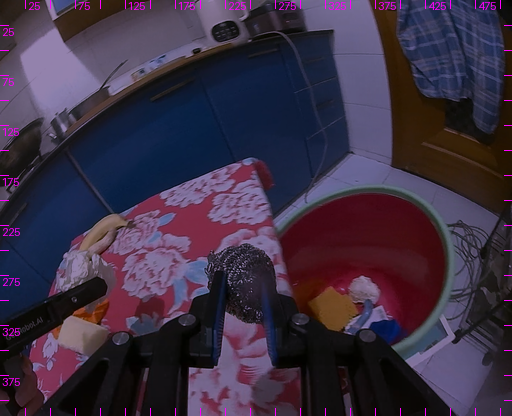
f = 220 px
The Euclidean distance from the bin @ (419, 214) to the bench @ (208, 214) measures 313 millimetres.
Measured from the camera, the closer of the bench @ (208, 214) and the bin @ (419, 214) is the bin.
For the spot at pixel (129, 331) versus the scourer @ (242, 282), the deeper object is the spot at pixel (129, 331).
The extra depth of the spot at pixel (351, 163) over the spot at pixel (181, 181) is 511 millimetres.
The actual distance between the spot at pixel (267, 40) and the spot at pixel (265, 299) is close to 905 millimetres.
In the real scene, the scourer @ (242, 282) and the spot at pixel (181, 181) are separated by 652 millimetres, point to point.
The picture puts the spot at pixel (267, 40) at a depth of 672 millimetres.
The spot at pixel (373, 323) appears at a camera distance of 319 millimetres.
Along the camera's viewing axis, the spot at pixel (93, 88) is 731 millimetres out.
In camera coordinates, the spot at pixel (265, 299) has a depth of 94 millimetres.
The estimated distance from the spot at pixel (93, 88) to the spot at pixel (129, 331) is 1111 millimetres.
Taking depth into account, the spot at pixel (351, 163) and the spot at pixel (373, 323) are 1088 millimetres apart.
